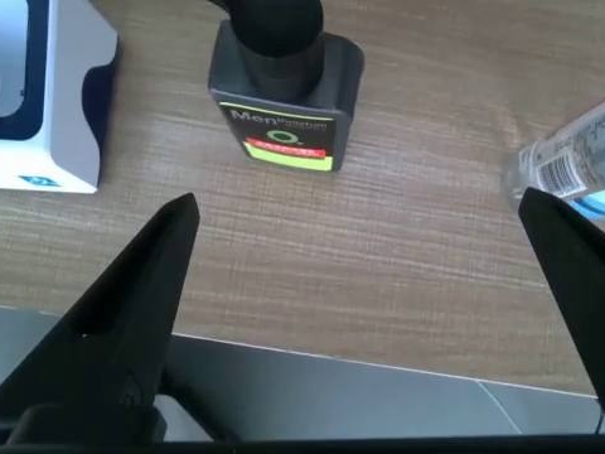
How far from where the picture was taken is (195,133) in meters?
0.28

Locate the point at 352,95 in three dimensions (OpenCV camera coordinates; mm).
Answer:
(22, -57, 177)

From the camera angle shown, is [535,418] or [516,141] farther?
[535,418]

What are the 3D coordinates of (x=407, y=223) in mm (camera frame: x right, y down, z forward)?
(69, -2, 266)

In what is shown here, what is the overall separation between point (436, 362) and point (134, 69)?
0.896 ft

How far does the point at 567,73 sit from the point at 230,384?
915mm

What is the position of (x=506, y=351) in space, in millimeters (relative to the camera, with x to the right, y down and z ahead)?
(129, 79, 253)

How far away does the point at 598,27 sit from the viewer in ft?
0.91

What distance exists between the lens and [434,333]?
25.6cm

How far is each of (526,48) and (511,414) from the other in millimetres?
952

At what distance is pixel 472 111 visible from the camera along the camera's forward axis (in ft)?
0.90

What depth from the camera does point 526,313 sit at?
0.26 meters

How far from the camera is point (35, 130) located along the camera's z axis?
0.715ft

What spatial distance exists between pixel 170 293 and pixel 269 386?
943 millimetres

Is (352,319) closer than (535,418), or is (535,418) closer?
(352,319)

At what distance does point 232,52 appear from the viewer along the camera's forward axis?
0.17 meters

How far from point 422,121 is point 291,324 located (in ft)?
0.52

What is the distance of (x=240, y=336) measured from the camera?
0.26 m

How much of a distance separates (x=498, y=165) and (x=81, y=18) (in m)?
0.27

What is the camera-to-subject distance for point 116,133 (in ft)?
0.91

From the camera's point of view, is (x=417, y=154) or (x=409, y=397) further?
(x=409, y=397)
